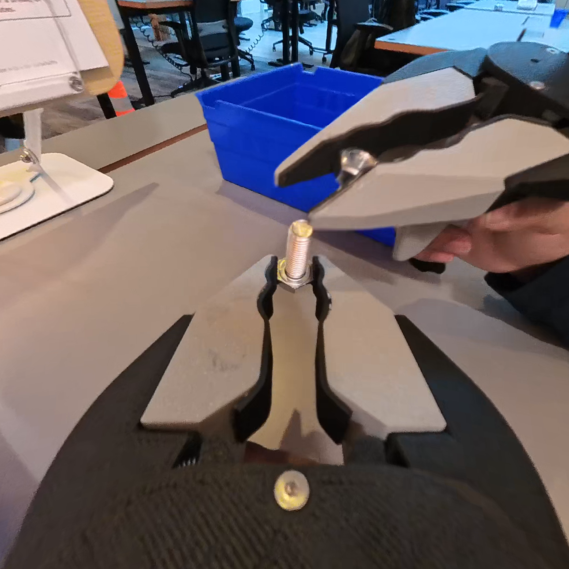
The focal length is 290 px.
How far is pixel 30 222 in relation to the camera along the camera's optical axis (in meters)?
0.33

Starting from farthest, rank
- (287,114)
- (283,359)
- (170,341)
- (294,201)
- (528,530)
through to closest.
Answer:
(287,114)
(294,201)
(283,359)
(170,341)
(528,530)

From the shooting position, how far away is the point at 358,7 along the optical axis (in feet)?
6.31

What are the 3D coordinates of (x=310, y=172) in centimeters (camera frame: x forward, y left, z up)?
(11.2, -1.0, 4.3)

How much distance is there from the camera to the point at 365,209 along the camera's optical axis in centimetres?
9.6

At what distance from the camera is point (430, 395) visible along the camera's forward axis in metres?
0.07

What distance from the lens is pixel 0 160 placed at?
43.8 centimetres

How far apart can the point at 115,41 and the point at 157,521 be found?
0.43m

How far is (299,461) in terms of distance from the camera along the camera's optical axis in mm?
177

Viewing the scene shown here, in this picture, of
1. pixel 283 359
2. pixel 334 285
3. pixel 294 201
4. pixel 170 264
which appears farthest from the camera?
pixel 294 201

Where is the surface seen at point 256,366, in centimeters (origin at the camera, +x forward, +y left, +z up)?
(7.7, 0.7, -2.1)

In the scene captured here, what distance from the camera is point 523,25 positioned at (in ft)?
6.28

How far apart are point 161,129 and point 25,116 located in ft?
0.72

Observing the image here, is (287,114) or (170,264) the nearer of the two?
(170,264)

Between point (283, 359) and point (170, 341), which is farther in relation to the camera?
point (283, 359)

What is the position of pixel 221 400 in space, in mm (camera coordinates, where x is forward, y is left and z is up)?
(69, 14, -27)

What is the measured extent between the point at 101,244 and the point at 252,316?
11.35 inches

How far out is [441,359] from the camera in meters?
0.08

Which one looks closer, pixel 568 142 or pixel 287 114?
pixel 568 142

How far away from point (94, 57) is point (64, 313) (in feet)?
0.84

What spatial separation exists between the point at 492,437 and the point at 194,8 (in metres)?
3.12

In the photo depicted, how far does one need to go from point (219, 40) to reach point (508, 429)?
3.37m

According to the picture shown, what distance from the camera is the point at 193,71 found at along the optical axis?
2.82 m
